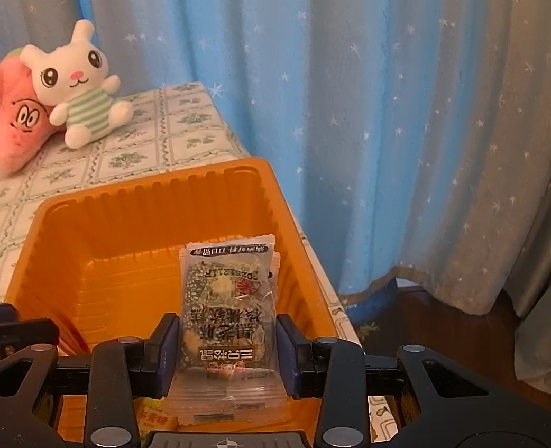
Operator: How much farther from the viewer is the surface at x=417, y=75 than the surface at x=231, y=275? (Unit: centimeters) Digits only.
Robot: 64.0
Operator: Tell me how far it is between the surface at x=201, y=376 and the surface at x=231, y=275. (Unit: centimeters) Digits only.
Robot: 4.1
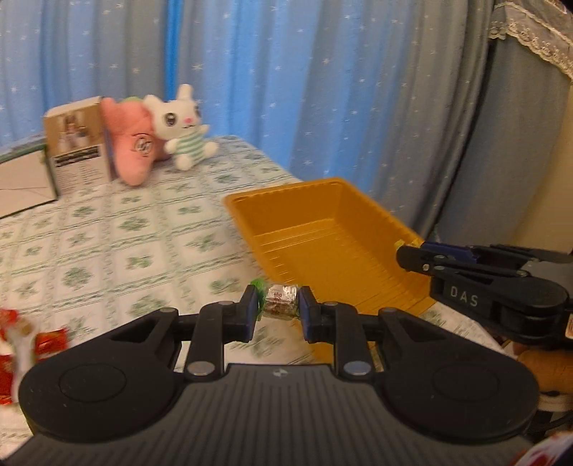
Operator: Tell me how far it is between the surface at x=492, y=216 and the surface at x=318, y=82. (Unit: centimeters) Digits only.
Robot: 87.3
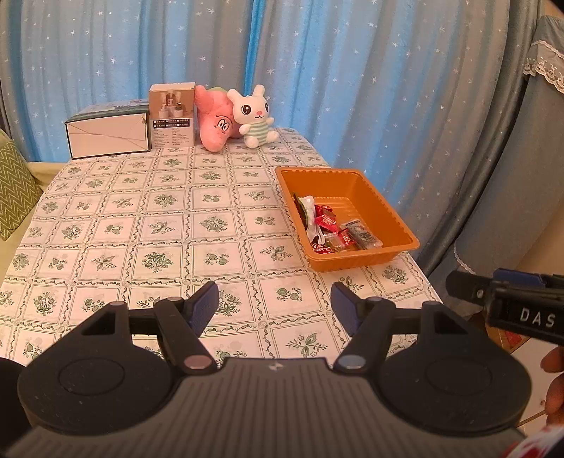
Operator: Tell me how far it is between the surface at x=224, y=249 and the surface at x=197, y=264. (Unit: centimeters) Digits only.
Robot: 5.5
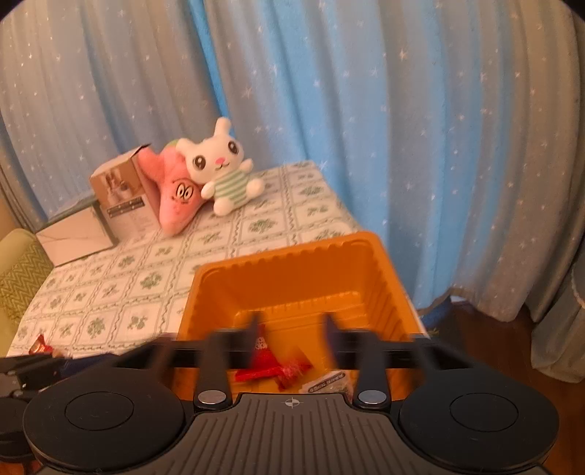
Operator: Tell me how far it is between the surface at x=142, y=100 and the surface at x=394, y=154. (Unit: centimeters) Digits only.
Robot: 76.8
